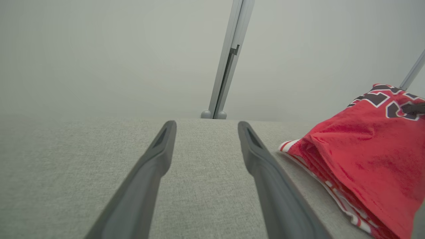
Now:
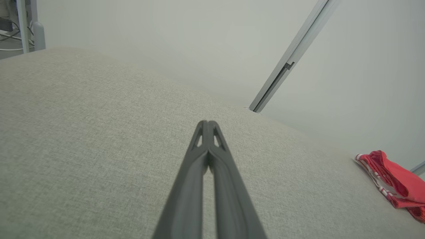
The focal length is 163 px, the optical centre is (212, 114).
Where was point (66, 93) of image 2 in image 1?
out of view
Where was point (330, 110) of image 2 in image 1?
[293, 83]
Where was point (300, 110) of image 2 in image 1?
[263, 93]
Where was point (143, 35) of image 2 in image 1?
[38, 67]
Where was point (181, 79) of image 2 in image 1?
[113, 105]
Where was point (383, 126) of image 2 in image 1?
[346, 81]
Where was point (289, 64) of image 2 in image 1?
[235, 48]
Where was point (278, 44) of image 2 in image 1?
[213, 28]
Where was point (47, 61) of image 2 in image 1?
out of view
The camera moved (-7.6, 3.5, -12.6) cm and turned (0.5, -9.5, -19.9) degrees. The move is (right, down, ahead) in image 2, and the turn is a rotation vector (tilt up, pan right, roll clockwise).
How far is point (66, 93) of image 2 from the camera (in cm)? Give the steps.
In image 1: out of view, so can't triangulate
Depth ≈ 23.2 cm
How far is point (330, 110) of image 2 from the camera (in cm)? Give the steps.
In image 1: (293, 83)
Lens distortion: small
Without the rotation = (293, 83) rotated by (-0.5, 9.5, 19.9) degrees = (336, 119)
Parallax in y = 119 − 110 = 9 px, too small to triangulate
Depth ≈ 75.5 cm
